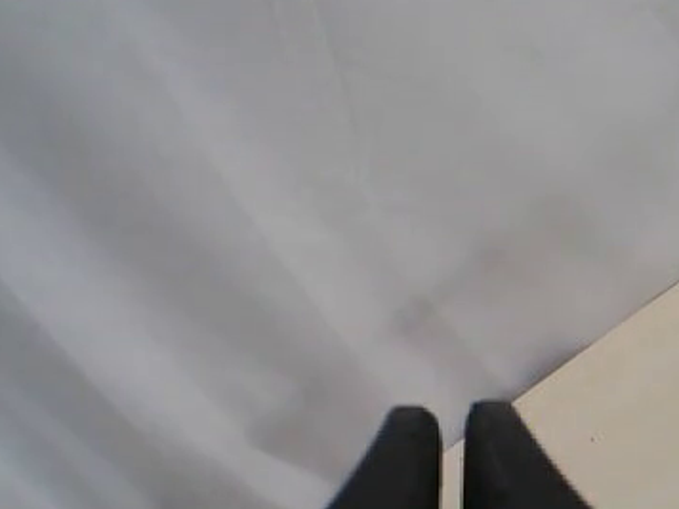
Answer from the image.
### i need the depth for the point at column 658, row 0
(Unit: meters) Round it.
0.64 meters

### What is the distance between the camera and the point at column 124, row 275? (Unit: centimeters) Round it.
76 centimeters

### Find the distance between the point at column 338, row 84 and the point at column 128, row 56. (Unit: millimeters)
152 millimeters

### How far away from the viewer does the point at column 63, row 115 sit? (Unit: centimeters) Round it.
72 centimeters

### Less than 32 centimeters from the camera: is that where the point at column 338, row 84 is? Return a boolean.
false

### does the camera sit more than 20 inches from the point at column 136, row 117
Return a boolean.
true

